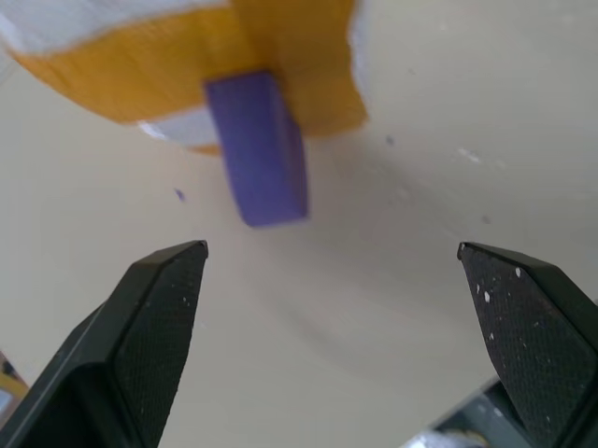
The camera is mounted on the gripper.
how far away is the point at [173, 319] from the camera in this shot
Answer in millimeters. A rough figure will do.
About 78mm.

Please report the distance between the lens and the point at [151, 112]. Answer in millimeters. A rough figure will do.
About 121mm.

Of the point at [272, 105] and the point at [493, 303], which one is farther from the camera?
The point at [272, 105].

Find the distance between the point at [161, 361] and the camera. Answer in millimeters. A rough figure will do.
About 72mm.

